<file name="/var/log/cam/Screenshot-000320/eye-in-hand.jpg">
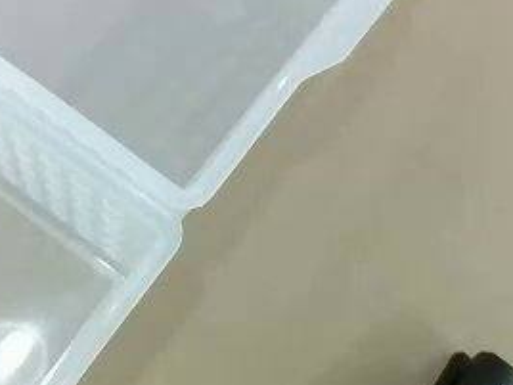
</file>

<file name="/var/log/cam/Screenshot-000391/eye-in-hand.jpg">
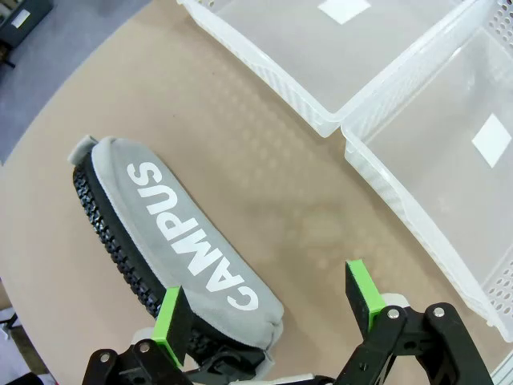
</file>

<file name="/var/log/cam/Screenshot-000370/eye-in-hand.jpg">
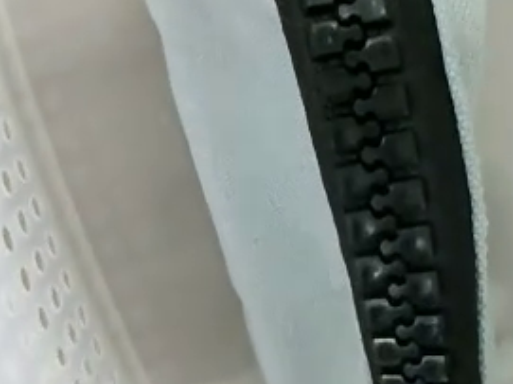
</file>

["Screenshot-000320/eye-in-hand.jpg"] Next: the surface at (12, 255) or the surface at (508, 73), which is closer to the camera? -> surface at (12, 255)
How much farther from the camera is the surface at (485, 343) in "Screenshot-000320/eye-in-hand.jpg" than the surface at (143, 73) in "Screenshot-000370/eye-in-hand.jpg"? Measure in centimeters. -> 7.7
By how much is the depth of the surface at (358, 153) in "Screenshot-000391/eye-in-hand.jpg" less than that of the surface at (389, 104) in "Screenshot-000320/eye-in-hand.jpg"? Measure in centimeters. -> 12.0
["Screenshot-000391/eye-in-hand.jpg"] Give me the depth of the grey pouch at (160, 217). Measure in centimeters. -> 21.1
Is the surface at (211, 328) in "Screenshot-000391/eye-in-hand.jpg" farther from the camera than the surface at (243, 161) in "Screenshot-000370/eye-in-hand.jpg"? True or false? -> false
